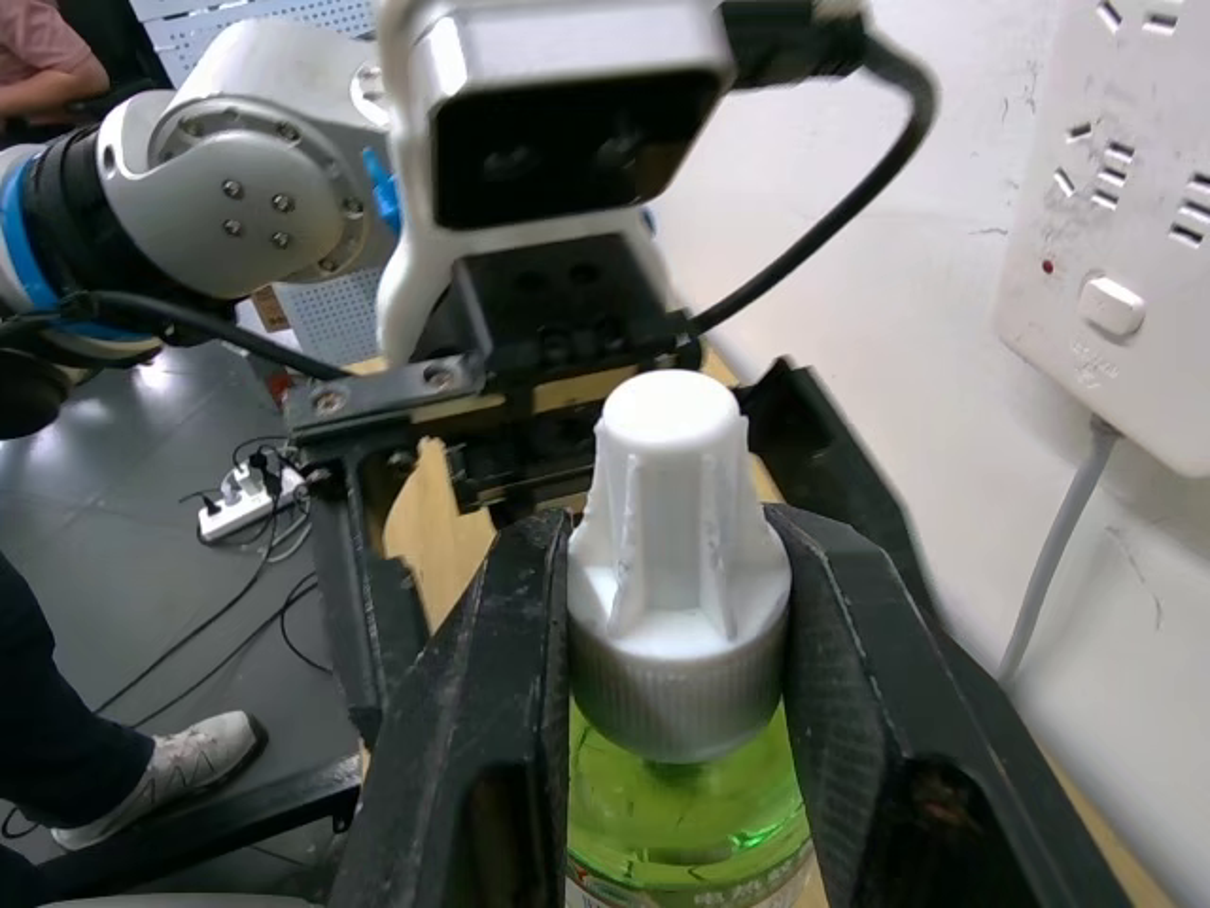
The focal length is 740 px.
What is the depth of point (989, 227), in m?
0.323
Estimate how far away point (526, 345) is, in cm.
13.3
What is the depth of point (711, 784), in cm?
9.9
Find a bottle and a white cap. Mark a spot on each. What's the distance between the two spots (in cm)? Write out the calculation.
Bottle: pixel (687, 818), depth ≈ 10.0 cm
White cap: pixel (677, 568), depth ≈ 7.7 cm
Offset in the image plane ≈ 3.8 cm
Depth offset = 10.0 - 7.7 = 2.3 cm
Total distance = sqrt(offset in the image plane^2 + depth offset^2) = sqrt(3.8^2 + 2.3^2) = 4.4 cm
